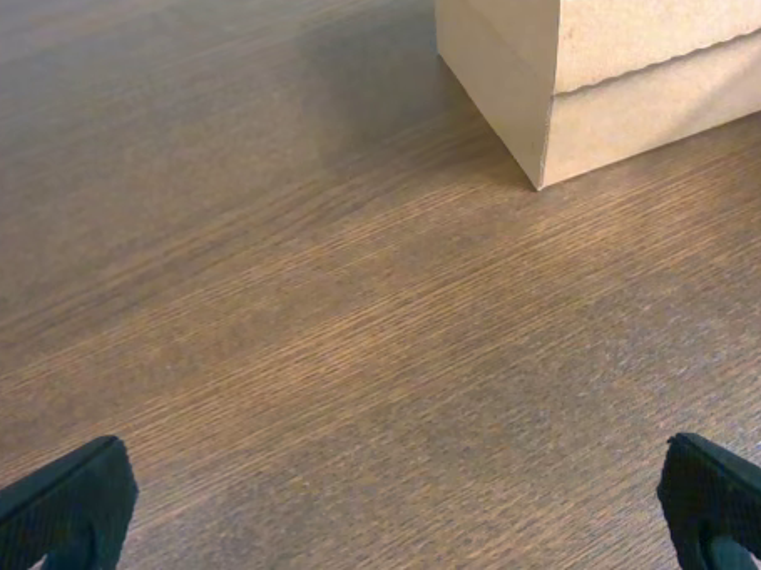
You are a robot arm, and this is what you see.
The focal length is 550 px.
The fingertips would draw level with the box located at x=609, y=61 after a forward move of 15 cm.
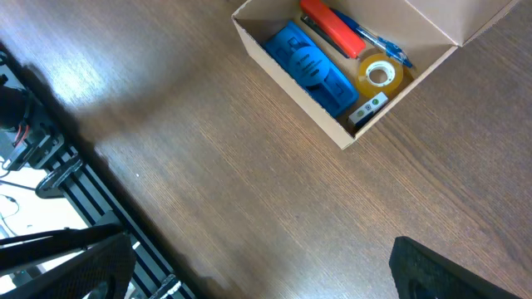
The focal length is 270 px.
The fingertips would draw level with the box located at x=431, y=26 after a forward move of 22 cm.
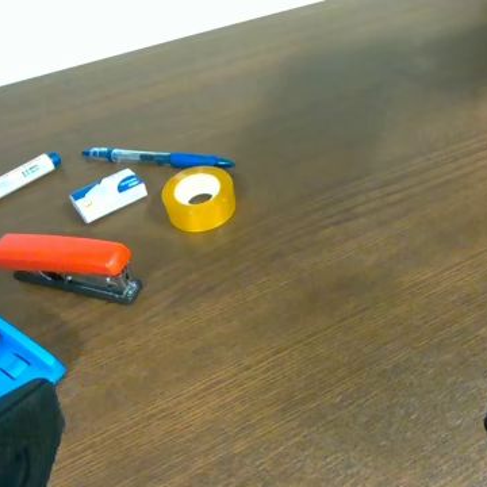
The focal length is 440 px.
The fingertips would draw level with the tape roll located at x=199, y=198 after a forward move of 24 cm.
